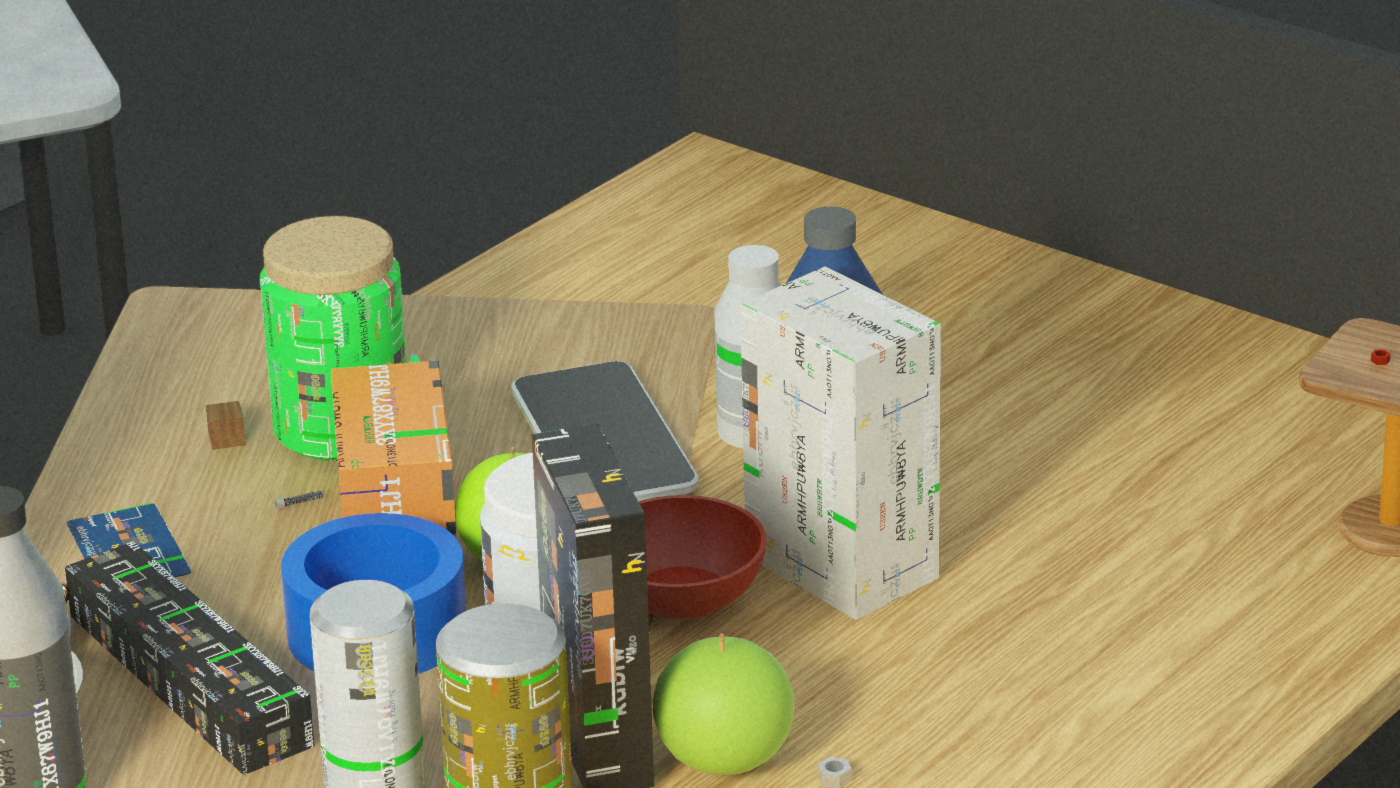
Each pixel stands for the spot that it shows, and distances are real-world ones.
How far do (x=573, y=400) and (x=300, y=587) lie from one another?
31.1 cm

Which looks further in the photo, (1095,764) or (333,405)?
(333,405)

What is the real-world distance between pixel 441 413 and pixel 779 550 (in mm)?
213

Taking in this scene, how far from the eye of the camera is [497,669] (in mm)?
2038

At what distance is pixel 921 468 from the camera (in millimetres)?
2283

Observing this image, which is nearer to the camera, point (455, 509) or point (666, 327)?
point (455, 509)

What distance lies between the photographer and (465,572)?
92.37 inches

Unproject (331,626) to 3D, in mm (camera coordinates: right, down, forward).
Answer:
(-187, 118, 2054)

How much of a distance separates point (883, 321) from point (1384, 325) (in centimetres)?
31.1

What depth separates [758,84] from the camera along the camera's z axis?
2790 mm

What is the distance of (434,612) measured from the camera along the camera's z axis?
224.4cm

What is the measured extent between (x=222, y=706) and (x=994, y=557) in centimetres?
46.8

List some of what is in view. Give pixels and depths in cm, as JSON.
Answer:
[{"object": "box", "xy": [190, 658], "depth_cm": 220.9}]

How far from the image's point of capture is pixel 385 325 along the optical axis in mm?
2426

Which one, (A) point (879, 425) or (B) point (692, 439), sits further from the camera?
(B) point (692, 439)

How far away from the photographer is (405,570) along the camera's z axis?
7.591 feet

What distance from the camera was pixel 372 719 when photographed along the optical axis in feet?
6.80

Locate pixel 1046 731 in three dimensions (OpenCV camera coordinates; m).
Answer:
(0.187, 0.183, 2.194)
